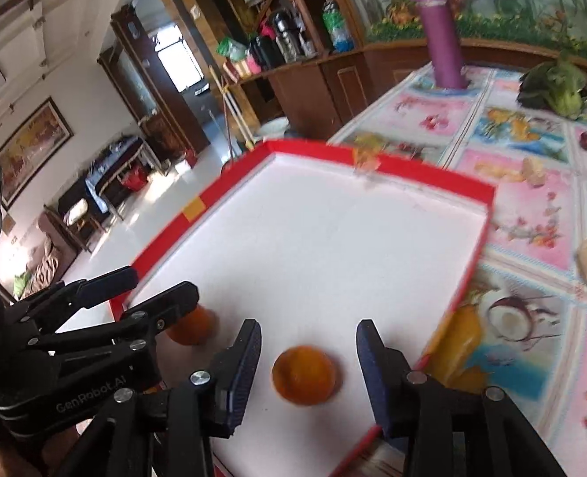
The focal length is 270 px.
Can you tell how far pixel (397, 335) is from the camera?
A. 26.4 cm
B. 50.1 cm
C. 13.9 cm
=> C
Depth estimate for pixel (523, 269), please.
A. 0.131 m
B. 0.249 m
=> A
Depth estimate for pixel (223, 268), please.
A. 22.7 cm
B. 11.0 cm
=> A
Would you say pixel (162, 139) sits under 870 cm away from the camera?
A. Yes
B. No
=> A
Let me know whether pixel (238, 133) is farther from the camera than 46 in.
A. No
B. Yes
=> B
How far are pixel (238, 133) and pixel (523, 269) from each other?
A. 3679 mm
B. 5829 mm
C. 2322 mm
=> C
